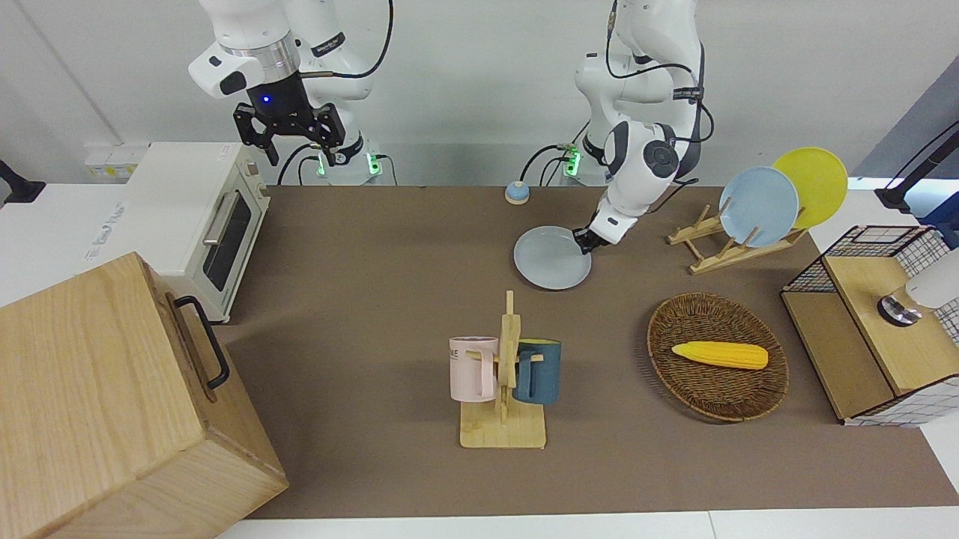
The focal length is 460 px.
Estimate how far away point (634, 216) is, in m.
0.909
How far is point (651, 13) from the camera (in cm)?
82.0
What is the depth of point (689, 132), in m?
0.889
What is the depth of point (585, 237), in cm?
102.6
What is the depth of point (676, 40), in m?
0.823
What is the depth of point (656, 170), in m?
0.801
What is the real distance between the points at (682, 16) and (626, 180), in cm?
29.8
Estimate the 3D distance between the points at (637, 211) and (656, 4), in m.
0.366
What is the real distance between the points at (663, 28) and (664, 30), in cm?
0.4
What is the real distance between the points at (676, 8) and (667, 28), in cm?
3.3
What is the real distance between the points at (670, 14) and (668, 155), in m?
0.247
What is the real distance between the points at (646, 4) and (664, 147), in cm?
26.3
